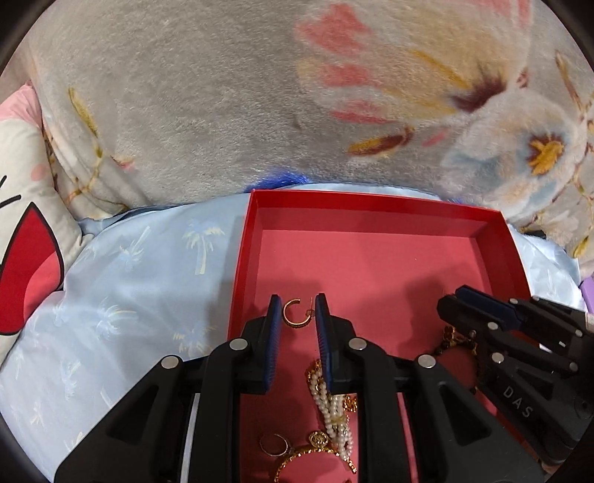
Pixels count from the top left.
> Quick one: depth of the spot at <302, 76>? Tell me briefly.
About 5 inches.
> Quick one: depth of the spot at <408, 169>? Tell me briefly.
About 7 inches.
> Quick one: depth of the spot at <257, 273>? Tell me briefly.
About 7 inches.
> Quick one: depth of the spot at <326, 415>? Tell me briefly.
About 5 inches.
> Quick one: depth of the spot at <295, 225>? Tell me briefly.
About 8 inches.
